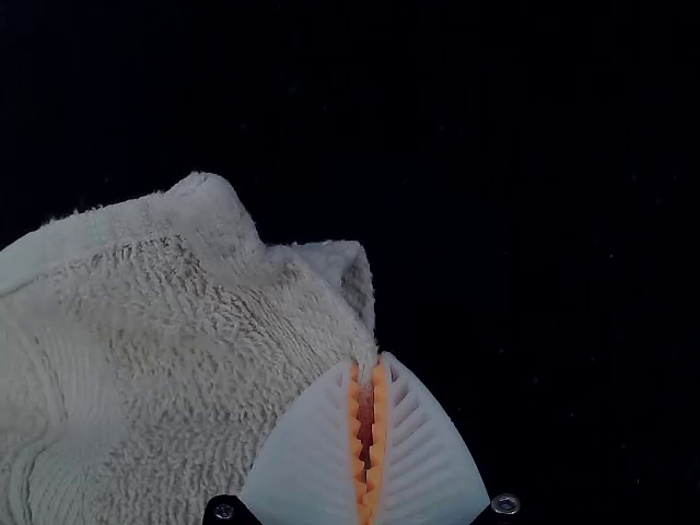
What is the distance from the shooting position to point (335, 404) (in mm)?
114

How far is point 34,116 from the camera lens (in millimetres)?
200

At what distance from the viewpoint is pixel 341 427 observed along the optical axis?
11.0cm

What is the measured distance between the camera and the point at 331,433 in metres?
0.109
